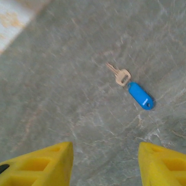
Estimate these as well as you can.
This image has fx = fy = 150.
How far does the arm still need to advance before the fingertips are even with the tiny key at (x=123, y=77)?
15.8 centimetres
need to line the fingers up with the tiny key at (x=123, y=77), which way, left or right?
right
